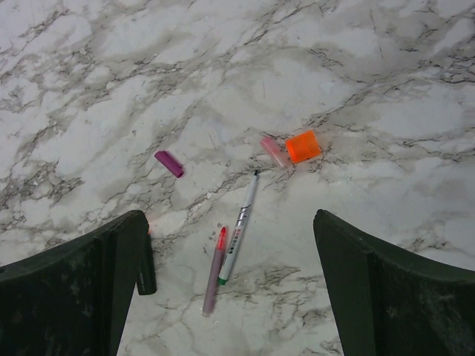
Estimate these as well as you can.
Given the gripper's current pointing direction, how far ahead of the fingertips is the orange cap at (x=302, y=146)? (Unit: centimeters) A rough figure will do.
14 centimeters.
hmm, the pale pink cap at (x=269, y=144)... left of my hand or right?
Right.
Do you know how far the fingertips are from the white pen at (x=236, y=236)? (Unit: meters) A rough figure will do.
0.18 meters.
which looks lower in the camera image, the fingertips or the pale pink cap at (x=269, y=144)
The fingertips.
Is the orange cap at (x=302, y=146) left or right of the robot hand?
Right.
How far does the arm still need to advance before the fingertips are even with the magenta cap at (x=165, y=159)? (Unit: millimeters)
168 millimeters.
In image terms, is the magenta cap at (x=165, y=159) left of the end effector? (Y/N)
Y.
